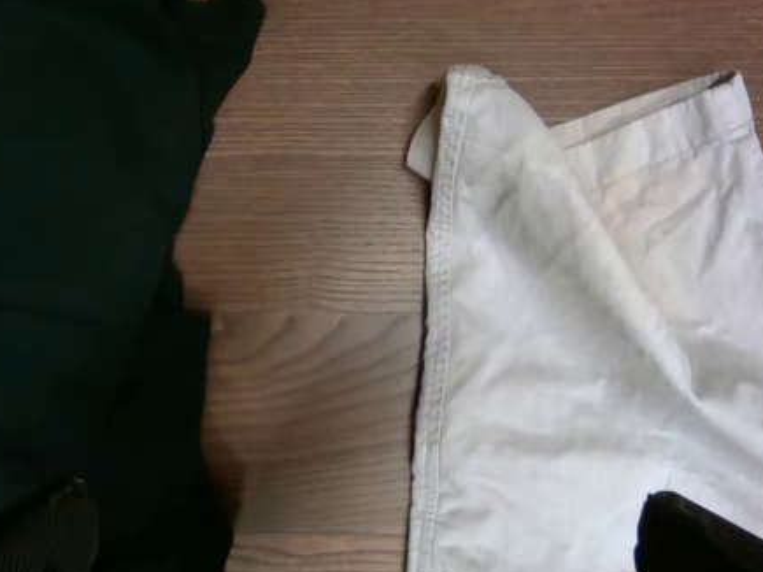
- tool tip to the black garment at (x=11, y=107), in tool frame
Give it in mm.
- Left: 182mm / up: 39mm / forward: 231mm.
